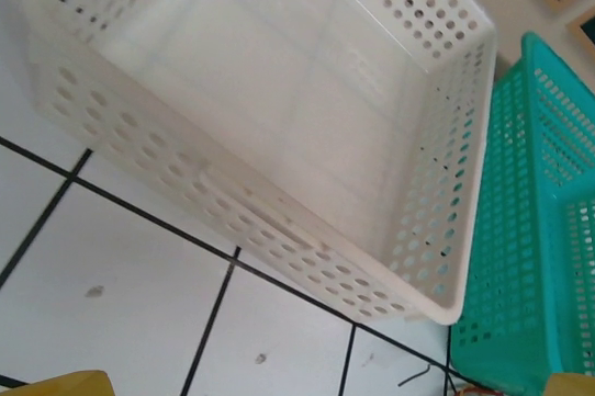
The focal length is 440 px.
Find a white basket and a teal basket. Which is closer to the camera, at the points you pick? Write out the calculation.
White basket: pixel (305, 106), depth ≈ 34.4 cm
Teal basket: pixel (571, 293), depth ≈ 49.6 cm
Comparison: 34.4 < 49.6
Answer: white basket
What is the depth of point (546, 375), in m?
0.25
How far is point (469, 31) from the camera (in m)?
0.43
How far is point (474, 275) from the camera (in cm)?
35.8
